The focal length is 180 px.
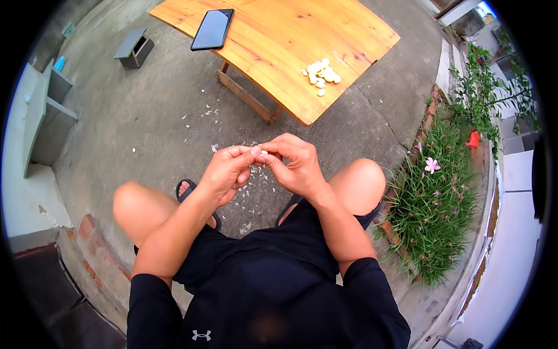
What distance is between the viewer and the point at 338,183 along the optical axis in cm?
42.7

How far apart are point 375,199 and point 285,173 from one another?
26.1 centimetres

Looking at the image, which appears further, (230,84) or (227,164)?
(230,84)

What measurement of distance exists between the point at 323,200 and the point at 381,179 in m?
0.207

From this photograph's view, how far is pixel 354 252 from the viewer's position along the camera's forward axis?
0.337m

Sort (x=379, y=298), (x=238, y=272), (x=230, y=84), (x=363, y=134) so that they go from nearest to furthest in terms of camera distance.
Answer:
(x=379, y=298)
(x=238, y=272)
(x=230, y=84)
(x=363, y=134)

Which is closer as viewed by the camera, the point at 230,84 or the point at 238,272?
the point at 238,272

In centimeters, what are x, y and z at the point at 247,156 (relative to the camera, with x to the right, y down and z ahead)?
(-5.0, -3.9, 32.3)

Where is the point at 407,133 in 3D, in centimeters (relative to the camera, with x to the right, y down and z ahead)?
(92.1, -31.1, 95.8)

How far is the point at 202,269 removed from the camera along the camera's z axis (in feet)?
1.270

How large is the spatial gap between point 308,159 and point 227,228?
24.01 inches

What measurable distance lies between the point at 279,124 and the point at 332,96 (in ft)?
1.738

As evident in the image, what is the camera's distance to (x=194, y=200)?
289mm

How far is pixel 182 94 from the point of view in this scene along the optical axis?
0.767 m

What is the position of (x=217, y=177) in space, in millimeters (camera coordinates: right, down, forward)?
(-98, -2, 296)

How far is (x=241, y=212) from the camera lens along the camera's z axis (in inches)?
31.13

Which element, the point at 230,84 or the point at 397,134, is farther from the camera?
the point at 397,134

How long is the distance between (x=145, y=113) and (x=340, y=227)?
100.8 centimetres

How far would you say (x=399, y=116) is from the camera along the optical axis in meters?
0.963

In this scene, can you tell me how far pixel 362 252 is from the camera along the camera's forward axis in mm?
336

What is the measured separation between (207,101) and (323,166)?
66.9 cm

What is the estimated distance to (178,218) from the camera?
282mm

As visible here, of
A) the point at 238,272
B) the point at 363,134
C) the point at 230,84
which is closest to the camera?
the point at 238,272
